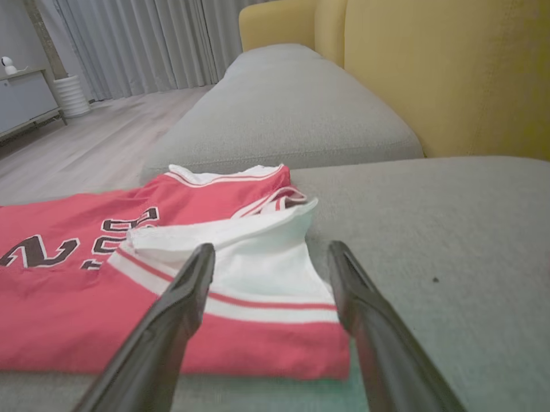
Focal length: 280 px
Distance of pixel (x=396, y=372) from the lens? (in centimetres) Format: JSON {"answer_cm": 5.9}
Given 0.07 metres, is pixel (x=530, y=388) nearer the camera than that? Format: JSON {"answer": false}
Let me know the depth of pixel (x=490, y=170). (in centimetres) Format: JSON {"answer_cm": 31.2}
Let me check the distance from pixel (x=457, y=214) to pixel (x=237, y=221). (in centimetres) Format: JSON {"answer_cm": 18.2}
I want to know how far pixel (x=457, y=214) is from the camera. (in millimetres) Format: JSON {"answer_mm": 237}
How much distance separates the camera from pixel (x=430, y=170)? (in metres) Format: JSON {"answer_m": 0.322}
